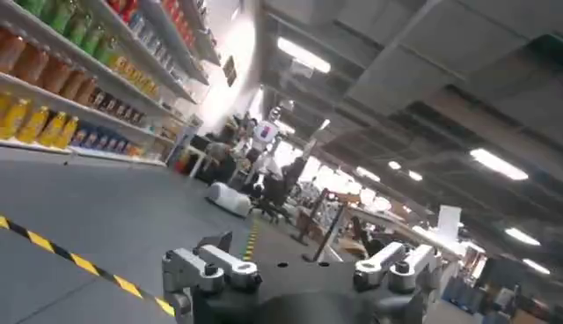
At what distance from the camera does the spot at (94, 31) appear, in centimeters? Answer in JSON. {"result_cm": 207}
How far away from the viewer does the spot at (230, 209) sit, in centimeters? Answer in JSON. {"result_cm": 360}
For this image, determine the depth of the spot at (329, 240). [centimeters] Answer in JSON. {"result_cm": 322}
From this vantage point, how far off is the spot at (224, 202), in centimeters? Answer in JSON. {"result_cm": 357}
